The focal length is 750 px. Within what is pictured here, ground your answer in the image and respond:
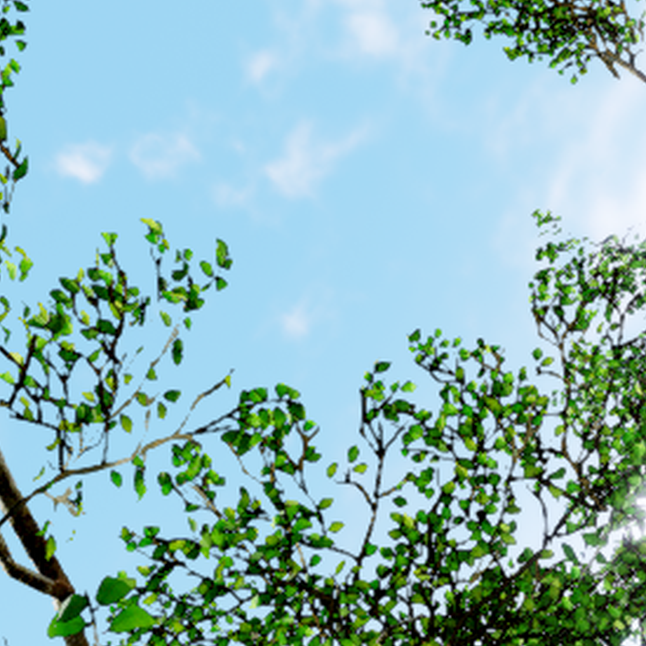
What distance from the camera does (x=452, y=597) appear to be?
6270 mm

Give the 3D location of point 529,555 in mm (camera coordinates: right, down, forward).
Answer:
(1770, 1954, 6243)

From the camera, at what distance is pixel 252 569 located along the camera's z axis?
17.8 ft

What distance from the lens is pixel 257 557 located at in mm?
4124

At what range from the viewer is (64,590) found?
632cm

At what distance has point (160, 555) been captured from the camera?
602cm

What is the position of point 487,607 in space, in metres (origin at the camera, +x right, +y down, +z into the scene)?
(1.48, 2.49, 6.55)

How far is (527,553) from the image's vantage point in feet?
20.5

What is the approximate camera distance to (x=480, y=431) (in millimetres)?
6050

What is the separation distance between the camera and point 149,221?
5.42 m

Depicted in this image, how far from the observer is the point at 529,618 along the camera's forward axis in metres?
6.82

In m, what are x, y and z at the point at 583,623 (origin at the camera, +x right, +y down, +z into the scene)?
(1.94, 2.21, 5.44)
